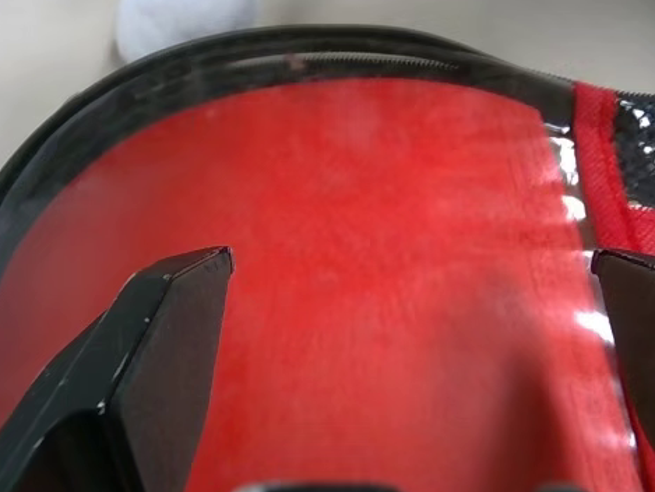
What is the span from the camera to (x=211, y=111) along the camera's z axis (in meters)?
0.168

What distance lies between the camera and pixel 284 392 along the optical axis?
114mm

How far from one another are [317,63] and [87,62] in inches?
3.78

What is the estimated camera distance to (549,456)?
9.9 cm

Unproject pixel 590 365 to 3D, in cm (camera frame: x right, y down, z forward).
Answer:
(5.1, 2.4, 10.6)

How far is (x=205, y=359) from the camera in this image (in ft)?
0.291

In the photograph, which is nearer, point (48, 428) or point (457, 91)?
point (48, 428)

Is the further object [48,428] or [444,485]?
[444,485]

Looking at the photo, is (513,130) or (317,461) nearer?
(317,461)

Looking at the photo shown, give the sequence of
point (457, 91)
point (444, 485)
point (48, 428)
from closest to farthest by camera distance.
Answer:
point (48, 428)
point (444, 485)
point (457, 91)

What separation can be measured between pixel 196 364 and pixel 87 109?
0.111 m

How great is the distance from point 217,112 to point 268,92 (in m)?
0.017

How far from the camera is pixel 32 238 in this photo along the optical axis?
0.148m

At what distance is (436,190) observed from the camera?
14.1 centimetres

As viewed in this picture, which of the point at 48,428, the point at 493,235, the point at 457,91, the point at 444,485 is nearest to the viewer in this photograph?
the point at 48,428

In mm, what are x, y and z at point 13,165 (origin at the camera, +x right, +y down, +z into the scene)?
(-85, -22, 155)

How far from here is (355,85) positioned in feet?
0.539

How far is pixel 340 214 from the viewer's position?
140mm

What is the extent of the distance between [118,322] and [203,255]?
0.086ft

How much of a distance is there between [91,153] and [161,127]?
21mm

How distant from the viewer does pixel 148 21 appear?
183 millimetres

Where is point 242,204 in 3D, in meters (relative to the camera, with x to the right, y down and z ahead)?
(-0.022, -0.011, 0.147)
